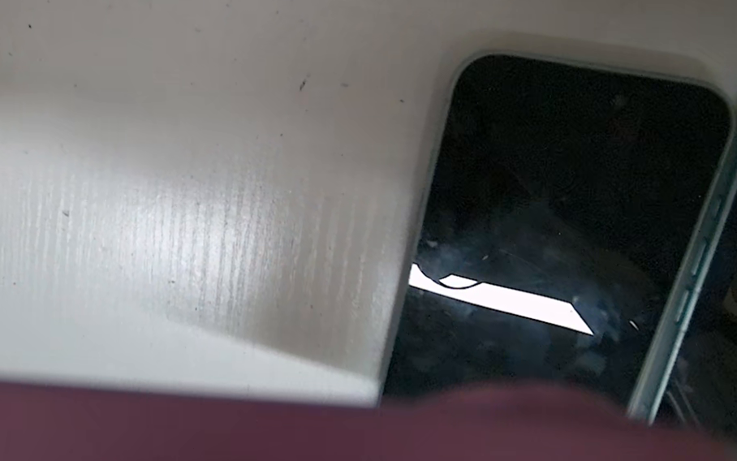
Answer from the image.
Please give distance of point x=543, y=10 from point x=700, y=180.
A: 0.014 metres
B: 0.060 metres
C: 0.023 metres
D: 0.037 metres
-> B
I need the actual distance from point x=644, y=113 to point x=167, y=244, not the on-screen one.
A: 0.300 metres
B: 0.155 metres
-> B
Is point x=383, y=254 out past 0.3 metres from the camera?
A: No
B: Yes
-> A
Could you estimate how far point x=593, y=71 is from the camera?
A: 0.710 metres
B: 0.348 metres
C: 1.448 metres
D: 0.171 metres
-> D
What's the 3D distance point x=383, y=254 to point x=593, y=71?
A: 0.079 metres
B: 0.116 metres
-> A
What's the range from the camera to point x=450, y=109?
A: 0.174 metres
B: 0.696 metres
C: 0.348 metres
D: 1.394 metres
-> A
